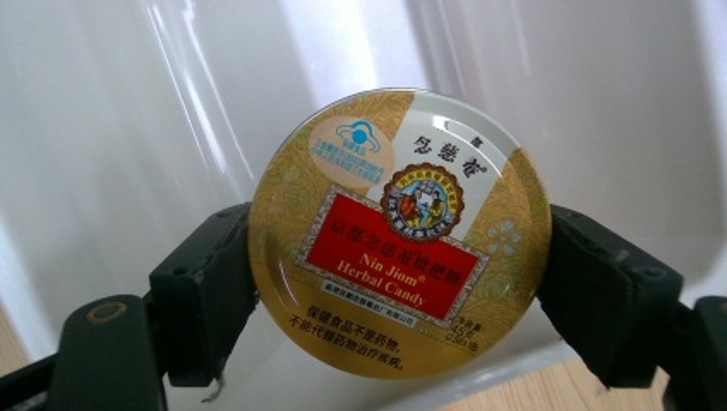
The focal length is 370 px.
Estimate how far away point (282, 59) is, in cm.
19.9
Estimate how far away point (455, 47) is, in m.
0.206
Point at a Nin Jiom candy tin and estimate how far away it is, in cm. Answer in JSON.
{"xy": [400, 218], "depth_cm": 7.2}
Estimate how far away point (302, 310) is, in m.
0.077
